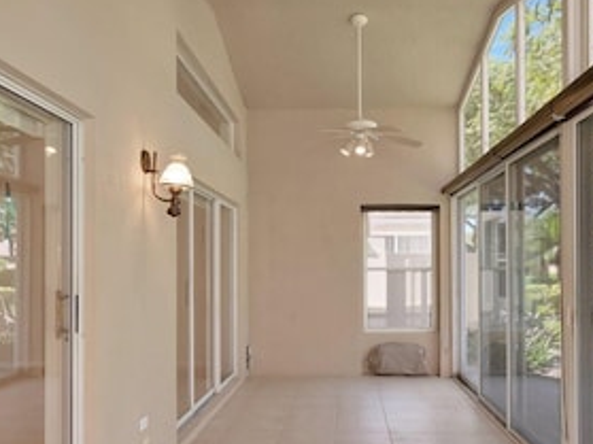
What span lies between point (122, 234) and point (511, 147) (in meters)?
2.87

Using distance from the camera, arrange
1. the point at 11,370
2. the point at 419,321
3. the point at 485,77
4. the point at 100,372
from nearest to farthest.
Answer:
the point at 11,370 < the point at 100,372 < the point at 485,77 < the point at 419,321

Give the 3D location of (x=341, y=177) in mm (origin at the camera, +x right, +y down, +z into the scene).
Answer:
(610, -547, 7424)

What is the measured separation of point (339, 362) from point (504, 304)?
284 cm

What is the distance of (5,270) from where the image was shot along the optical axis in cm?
246

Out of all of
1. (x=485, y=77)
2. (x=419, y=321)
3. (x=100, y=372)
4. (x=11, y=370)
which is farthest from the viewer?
(x=419, y=321)

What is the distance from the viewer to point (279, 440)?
14.5 feet

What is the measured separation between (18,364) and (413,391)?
4.56 meters

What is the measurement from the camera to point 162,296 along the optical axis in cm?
391

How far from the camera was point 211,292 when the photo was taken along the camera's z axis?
19.0 feet

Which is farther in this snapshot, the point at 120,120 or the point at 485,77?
the point at 485,77

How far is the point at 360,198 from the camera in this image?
7.37m

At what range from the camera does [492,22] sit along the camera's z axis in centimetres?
523

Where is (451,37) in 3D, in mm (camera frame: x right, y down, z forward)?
(1527, -1766, 5597)

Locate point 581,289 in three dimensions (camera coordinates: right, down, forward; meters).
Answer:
(1.65, 0.40, 3.13)

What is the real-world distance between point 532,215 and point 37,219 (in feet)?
10.7

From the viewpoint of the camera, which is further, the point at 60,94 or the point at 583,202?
the point at 583,202

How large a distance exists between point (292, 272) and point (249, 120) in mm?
2031

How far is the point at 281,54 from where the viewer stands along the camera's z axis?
6.15 meters

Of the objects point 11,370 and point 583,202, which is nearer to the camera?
point 11,370

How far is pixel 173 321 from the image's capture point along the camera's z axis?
414 centimetres

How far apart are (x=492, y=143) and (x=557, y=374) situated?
2698 millimetres

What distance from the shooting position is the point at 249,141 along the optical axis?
7565mm
